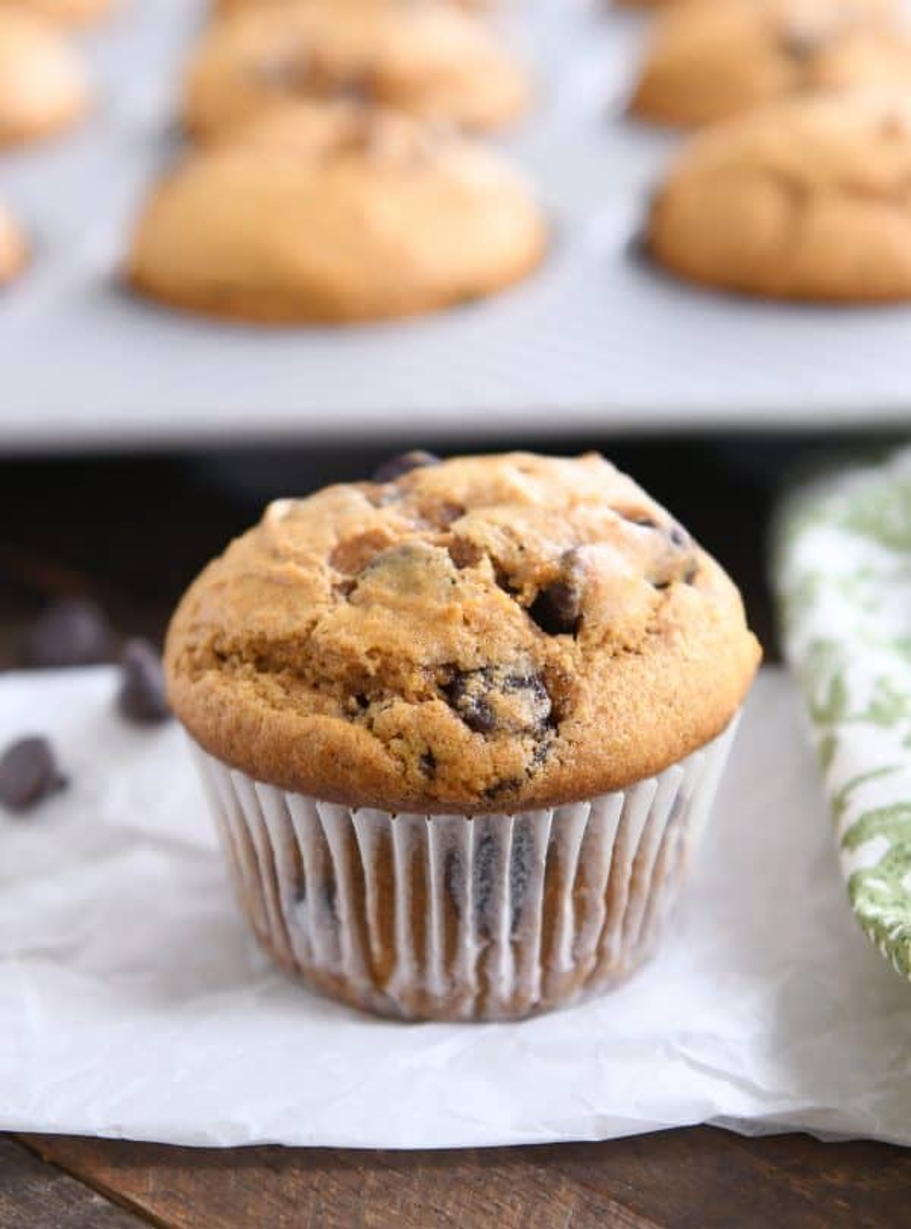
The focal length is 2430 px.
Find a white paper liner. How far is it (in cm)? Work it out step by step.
Pixel: (460, 887)
Edges: (242, 897), (679, 883)
Apparent size = sqrt((679 - 242)^2 + (897 - 883)^2) = 437 px
Physical size ≈ 5.4 cm
Distance = focal length * physical size / apparent size = 2430 * 5.4 / 437 = 30.0 cm
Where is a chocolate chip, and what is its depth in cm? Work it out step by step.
Pixel: (500, 701)
Edges: (445, 690), (550, 710)
Apparent size = sqrt((550 - 445)^2 + (710 - 690)^2) = 107 px
Physical size ≈ 1.2 cm
Distance = focal length * physical size / apparent size = 2430 * 1.2 / 107 = 27.3 cm
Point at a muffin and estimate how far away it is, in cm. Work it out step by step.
Pixel: (462, 726)
Edges: (316, 986), (612, 467)
Apparent size = sqrt((612 - 316)^2 + (986 - 467)^2) = 597 px
Physical size ≈ 7.2 cm
Distance = focal length * physical size / apparent size = 2430 * 7.2 / 597 = 29.3 cm
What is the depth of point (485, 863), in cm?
29.0
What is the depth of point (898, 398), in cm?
39.9
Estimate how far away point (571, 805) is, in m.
0.285
